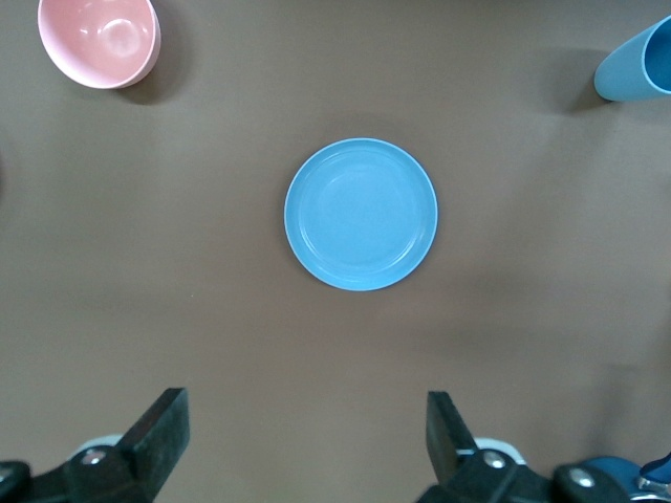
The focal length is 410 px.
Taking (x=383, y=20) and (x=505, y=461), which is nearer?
(x=505, y=461)

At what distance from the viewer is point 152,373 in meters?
0.600

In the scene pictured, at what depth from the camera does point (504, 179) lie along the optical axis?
0.534 metres

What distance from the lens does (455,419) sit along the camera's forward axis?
12.5cm

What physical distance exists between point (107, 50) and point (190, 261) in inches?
11.29

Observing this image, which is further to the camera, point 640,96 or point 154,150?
point 154,150

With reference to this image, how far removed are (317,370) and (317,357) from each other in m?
0.020

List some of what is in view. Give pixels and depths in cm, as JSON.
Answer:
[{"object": "blue plate", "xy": [362, 215], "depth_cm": 54.3}]

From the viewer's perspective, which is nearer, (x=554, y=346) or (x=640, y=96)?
(x=640, y=96)

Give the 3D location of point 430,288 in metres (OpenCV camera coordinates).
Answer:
(0.128, 0.049, 0.564)

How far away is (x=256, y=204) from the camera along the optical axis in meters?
0.550

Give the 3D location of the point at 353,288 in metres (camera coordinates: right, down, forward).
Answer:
(0.021, 0.048, 0.551)

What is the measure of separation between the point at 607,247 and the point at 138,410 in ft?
2.350

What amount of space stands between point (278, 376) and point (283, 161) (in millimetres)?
308

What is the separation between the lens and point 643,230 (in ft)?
1.775

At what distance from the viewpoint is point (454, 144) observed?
20.78 inches

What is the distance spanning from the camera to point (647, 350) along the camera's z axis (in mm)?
572

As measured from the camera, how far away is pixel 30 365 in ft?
1.979
